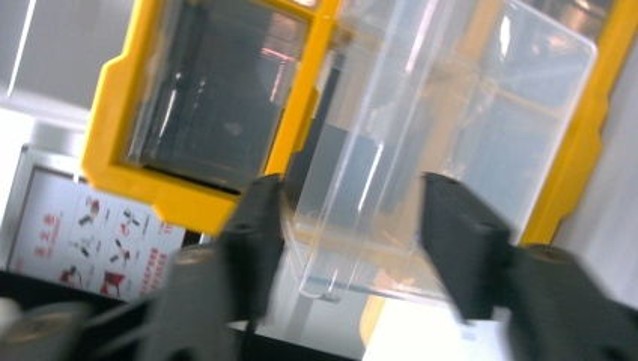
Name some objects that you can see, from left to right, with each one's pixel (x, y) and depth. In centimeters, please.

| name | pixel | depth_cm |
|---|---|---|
| framed instruction sign | [59, 229] | 129.9 |
| yellow plastic frame | [181, 202] | 18.9 |
| yellow plastic frame | [580, 149] | 22.0 |

